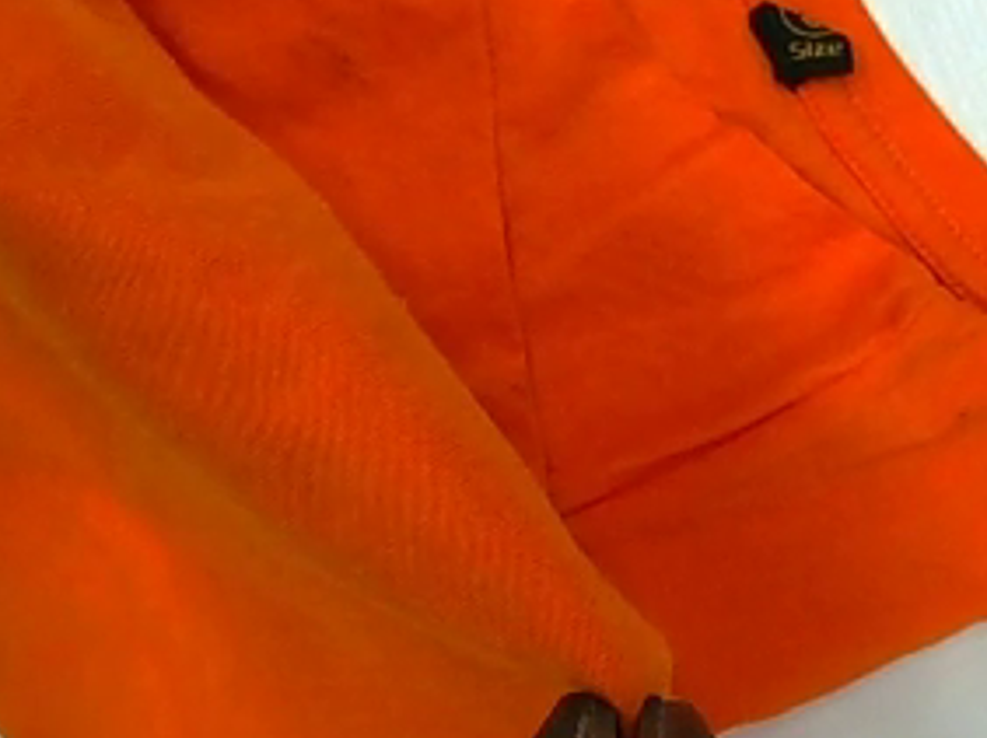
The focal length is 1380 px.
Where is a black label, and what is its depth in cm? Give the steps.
Pixel: (799, 43)
Endpoints: (754, 31), (842, 75)
Size in the image = sqrt((842 - 754)**2 + (75 - 31)**2) = 98 px
Physical size ~ 1.9 cm
Depth = focal length * physical size / size in the image = 1380 * 1.9 / 98 = 26.8 cm
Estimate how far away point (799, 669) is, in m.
0.29
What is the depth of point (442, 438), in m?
0.17
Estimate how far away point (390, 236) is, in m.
0.27
